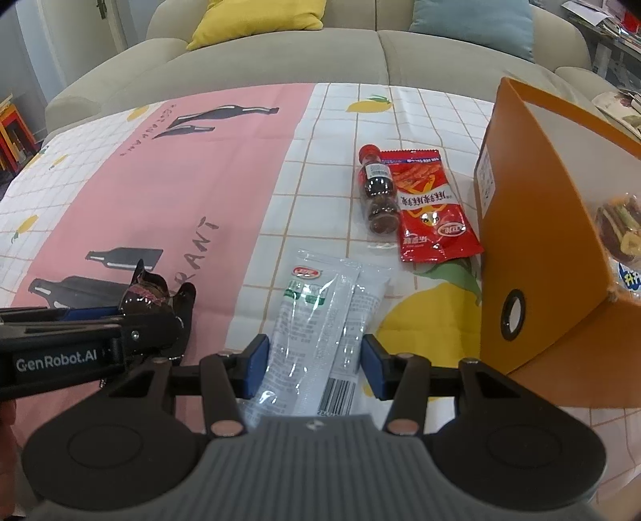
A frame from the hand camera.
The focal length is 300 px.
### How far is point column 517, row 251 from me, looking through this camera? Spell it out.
fourteen centimetres

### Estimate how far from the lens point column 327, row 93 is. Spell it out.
thirty-nine centimetres

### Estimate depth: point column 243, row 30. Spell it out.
sixty-seven centimetres

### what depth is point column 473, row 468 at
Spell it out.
four centimetres

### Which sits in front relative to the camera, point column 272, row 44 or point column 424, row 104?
point column 424, row 104

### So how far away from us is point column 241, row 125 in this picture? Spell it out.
thirty-four centimetres

